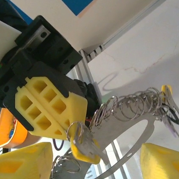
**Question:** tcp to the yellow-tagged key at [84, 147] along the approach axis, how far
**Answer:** 1.3 inches.

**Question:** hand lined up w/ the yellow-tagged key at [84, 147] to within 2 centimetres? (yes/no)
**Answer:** No.

